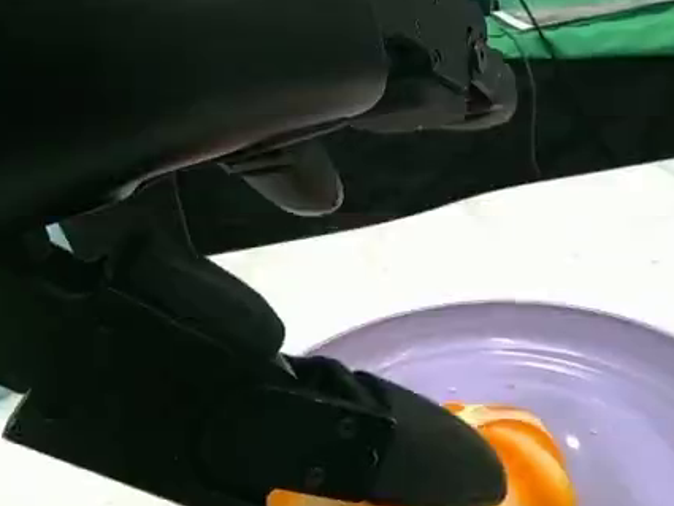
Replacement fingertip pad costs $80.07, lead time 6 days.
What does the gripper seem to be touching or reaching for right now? Looks like the orange item, contact unclear
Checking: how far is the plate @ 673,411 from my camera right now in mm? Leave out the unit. 227
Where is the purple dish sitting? It's resting on the white surface.
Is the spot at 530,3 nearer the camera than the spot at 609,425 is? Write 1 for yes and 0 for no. 0
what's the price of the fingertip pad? $80.07
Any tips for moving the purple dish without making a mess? Keep it level and lift it slowly so nothing slides off.
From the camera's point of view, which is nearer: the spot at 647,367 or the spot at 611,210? spot at 647,367
